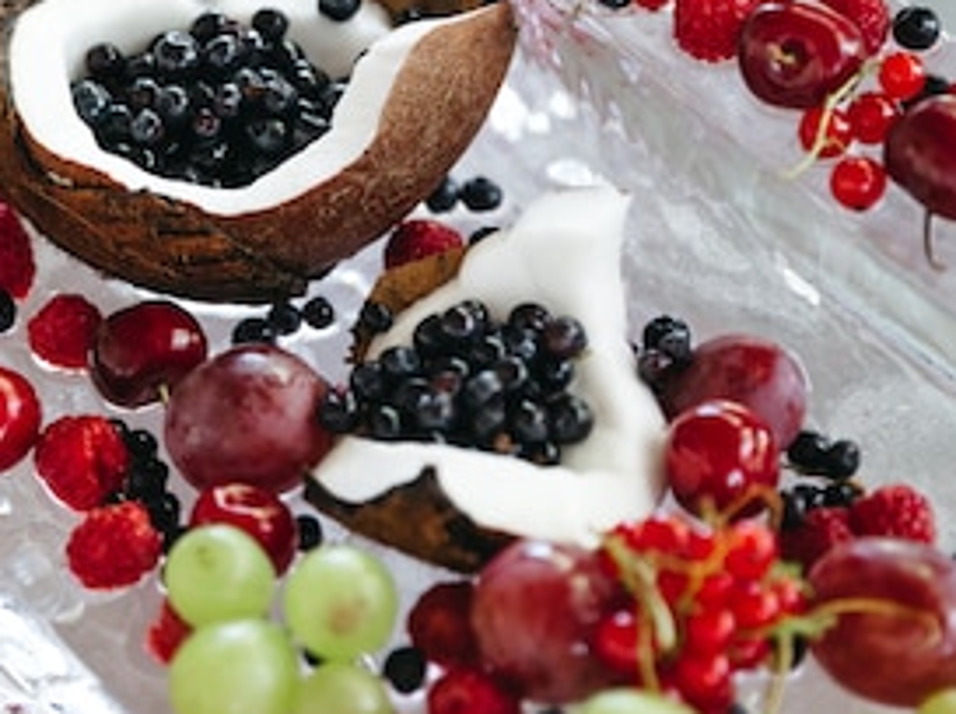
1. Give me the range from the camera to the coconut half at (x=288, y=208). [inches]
The camera is 39.9 in from the coconut half at (x=288, y=208).
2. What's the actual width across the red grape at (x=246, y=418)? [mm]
Around 29 mm, I'd say.
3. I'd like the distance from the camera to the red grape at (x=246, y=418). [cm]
98.3 cm from the camera.
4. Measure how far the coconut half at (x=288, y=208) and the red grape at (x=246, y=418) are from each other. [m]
Somewhere around 0.052 m.
